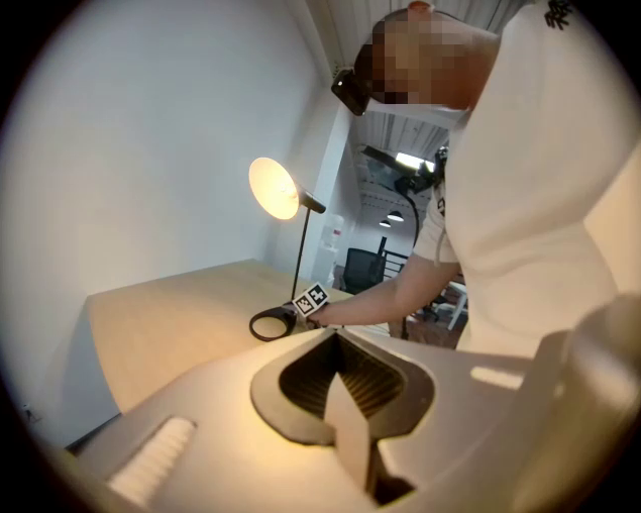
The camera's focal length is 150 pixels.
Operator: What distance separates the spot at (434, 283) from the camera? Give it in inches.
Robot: Around 11.9 inches.
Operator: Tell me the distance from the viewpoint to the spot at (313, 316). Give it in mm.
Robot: Around 449 millimeters.
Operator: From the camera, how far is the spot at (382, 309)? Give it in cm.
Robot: Around 36.9 centimeters.
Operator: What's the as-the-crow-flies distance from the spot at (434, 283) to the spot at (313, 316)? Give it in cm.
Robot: Around 34.4 centimeters.
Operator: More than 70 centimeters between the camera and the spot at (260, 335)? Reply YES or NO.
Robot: NO.
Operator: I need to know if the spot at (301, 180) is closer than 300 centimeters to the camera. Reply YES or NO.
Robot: YES.
